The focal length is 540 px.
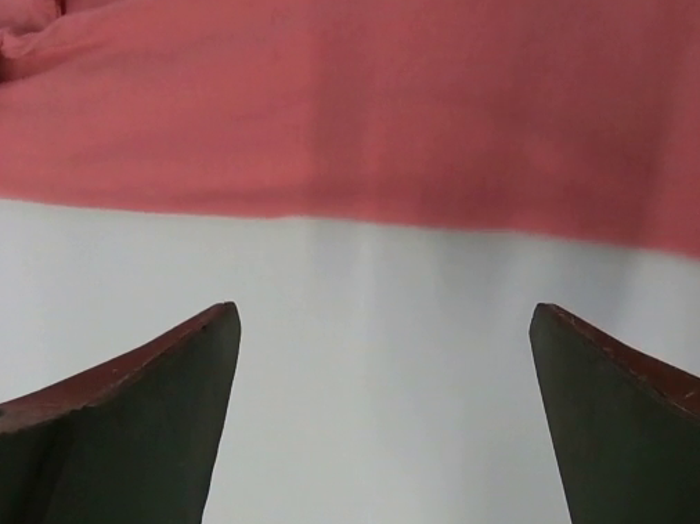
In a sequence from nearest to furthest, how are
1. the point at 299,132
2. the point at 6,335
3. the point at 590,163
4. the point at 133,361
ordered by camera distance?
the point at 133,361
the point at 590,163
the point at 299,132
the point at 6,335

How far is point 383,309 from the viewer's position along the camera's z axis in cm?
26.8

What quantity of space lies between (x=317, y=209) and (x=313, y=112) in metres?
0.05

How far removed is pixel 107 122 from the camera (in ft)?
1.08

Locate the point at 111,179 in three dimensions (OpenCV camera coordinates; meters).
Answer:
(-0.143, -0.049, 0.336)

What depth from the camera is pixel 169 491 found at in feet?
0.34

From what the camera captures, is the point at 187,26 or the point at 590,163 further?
the point at 187,26

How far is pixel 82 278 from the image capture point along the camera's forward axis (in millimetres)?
368

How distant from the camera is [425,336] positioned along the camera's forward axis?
259 millimetres

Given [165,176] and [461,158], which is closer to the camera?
[461,158]

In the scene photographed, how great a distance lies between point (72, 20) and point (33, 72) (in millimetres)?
46

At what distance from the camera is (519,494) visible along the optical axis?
0.25 meters

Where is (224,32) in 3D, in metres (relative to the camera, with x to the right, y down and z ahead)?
(-0.065, -0.120, 0.292)

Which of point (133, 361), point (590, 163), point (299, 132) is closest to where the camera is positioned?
point (133, 361)

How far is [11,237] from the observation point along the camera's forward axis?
39.7 centimetres

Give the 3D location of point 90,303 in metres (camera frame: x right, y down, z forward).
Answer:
(-0.172, 0.028, 0.368)

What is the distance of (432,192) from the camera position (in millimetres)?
250

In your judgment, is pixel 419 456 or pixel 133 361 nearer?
pixel 133 361

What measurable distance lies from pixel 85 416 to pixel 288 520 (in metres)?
0.27

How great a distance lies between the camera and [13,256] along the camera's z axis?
1.309 feet

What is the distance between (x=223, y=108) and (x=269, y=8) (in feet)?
0.18

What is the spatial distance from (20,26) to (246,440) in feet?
0.96

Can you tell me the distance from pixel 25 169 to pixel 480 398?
319mm
